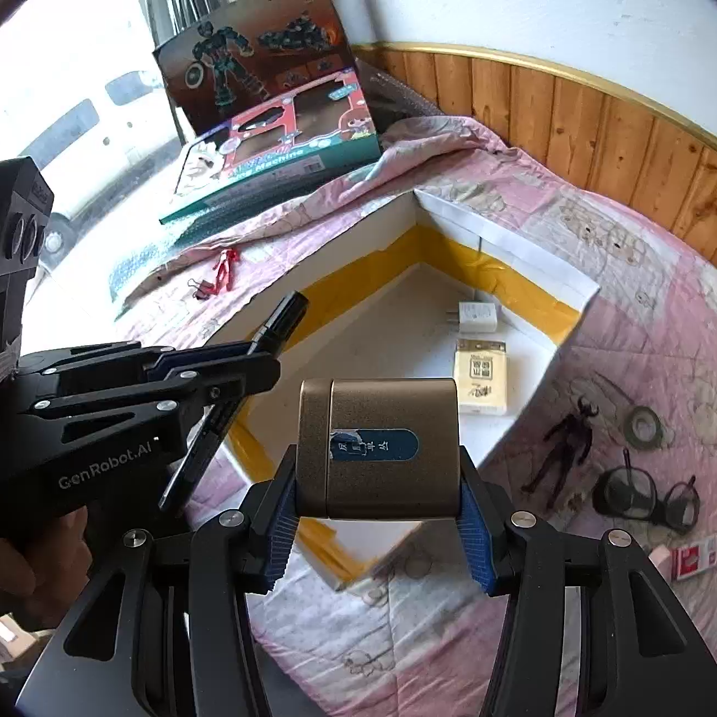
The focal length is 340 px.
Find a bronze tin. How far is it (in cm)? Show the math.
Location: (379, 447)
Edges: (297, 450), (458, 448)
Apparent size = √((458 − 297)² + (450 − 448)²) = 161 px
Real size ≈ 5.0 cm
Depth = focal length × real size ÷ apparent size = 340 × 5.0 ÷ 161 = 10.6 cm
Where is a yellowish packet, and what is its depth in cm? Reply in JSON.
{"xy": [481, 384], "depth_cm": 31.4}
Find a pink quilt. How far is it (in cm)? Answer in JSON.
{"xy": [654, 342], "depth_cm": 31.6}
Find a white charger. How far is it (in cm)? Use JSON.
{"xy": [475, 317], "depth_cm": 35.7}
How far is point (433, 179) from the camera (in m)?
0.559
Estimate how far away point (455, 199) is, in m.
0.532
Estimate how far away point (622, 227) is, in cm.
41.6
